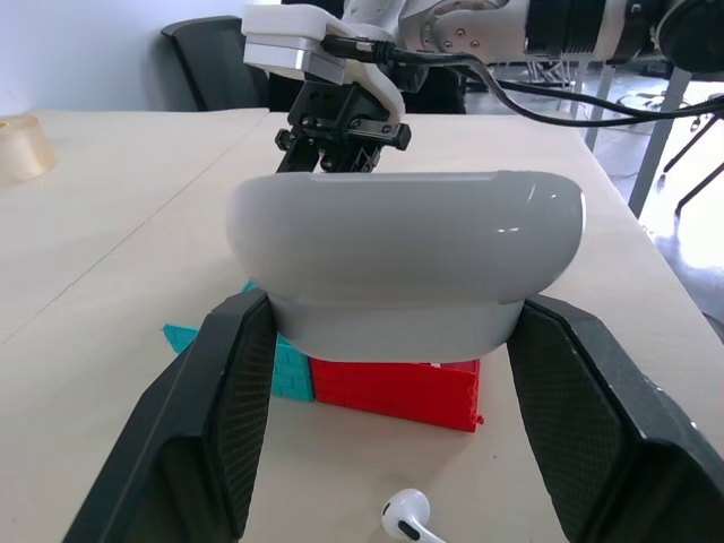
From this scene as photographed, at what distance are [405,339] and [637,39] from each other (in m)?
0.294

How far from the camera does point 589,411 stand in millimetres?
64

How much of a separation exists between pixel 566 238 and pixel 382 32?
0.232m

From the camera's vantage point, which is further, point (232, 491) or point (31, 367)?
point (31, 367)

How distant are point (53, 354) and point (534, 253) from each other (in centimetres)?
32.1

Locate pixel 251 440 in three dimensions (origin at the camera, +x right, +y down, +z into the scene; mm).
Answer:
(-18, 28, 76)

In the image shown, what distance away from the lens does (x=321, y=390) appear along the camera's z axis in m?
0.232

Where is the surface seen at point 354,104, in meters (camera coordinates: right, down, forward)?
(-0.003, -0.095, 0.251)

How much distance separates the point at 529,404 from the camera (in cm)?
8.5

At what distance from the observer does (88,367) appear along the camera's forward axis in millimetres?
279

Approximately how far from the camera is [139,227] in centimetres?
43.5

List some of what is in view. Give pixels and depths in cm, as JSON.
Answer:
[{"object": "white case", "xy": [407, 266], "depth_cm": 7.3}]

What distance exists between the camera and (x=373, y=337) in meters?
0.089

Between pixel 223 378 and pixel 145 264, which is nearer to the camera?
pixel 223 378

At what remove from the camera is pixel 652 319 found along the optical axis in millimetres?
296

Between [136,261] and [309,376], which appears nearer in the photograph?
[309,376]

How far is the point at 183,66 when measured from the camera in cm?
100.2

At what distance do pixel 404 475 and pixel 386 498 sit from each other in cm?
1.4
